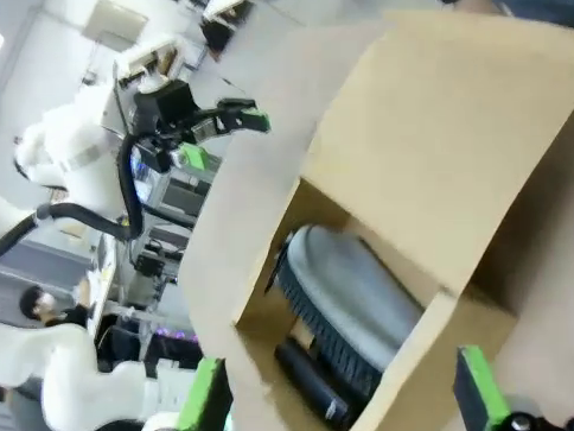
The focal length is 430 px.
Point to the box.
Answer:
[453, 124]

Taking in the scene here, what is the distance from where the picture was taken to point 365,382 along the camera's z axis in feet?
0.934

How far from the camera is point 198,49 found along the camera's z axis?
5.043m

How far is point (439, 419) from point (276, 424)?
0.252 m

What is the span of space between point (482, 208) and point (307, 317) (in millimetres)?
167

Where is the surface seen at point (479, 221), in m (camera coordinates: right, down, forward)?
(0.116, 0.003, 0.241)

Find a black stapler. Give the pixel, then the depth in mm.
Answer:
(317,388), 382 mm

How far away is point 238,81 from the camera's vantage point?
3682 millimetres

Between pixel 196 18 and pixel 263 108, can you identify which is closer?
pixel 263 108

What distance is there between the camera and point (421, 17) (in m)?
0.358

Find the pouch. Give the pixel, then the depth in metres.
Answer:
(352, 290), 0.351 metres

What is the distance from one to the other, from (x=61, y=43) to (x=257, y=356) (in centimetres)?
561.5

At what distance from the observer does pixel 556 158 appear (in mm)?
289

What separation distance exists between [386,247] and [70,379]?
0.569m

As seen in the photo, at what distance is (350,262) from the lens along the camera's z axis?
15.24 inches

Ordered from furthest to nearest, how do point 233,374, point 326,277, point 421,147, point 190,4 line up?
point 190,4, point 233,374, point 326,277, point 421,147

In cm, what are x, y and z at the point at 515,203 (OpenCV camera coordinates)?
(18.2, -1.1, 31.0)

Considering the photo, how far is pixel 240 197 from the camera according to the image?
30.47 inches

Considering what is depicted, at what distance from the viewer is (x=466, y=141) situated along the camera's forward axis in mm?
274

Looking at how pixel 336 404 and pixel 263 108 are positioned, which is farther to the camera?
pixel 263 108
